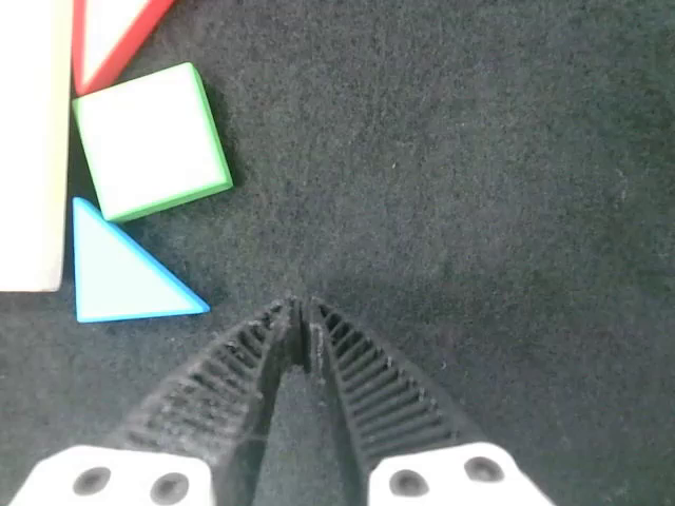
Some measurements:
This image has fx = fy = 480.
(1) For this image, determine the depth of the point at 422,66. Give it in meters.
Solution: approximately 0.136 m
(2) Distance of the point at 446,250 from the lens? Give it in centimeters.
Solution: approximately 13.2 cm
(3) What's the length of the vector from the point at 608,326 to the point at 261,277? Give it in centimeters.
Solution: approximately 9.7 cm
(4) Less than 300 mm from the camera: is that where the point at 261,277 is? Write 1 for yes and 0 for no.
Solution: 1
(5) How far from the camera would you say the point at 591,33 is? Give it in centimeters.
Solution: approximately 13.6 cm
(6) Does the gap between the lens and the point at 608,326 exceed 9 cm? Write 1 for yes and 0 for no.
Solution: 1
